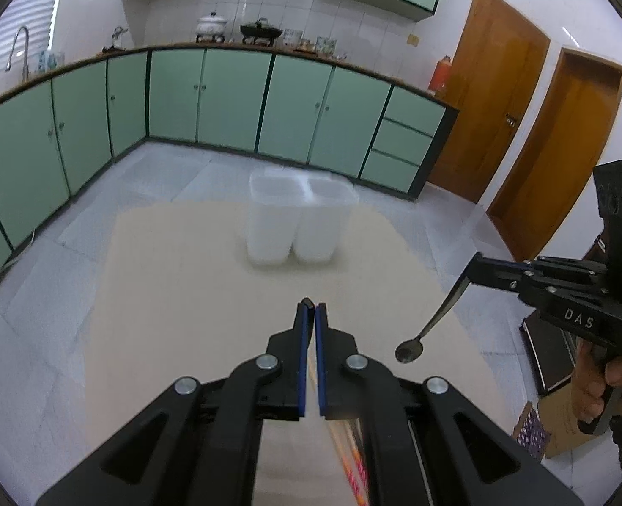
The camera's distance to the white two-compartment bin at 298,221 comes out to 35.9 cm.
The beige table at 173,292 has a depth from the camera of 31.7 cm.
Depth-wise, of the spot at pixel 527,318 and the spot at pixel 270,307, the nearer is the spot at pixel 270,307.
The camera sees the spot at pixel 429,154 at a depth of 152.6 cm.
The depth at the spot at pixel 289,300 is 36.1 cm.
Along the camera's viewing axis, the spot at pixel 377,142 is 153.5 cm out.
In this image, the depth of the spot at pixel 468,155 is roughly 196.6 cm.
